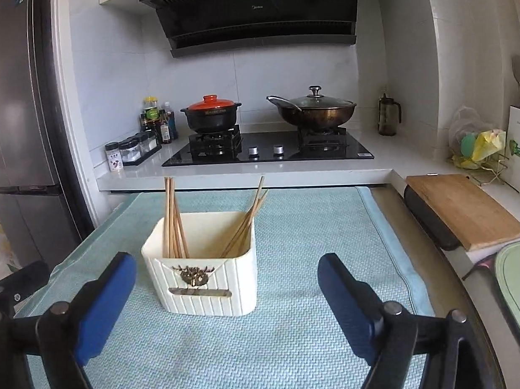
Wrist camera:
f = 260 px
[request] On the image's horizontal axis, does the red-lidded pot located at (214, 114) fall left or right of the wooden cutting board located at (438, 191)?
[reply] left
[request] For the red-lidded pot located at (214, 114) to reach the wooden cutting board located at (438, 191), which vertical direction in the image does it need to move?
[reply] down
[request] Is the red-lidded pot located at (214, 114) farther from or closer to the camera than the wooden cutting board located at (438, 191)? State which.
[reply] farther
[request] Does the red-lidded pot located at (214, 114) measure narrower than 400 mm?
[reply] yes
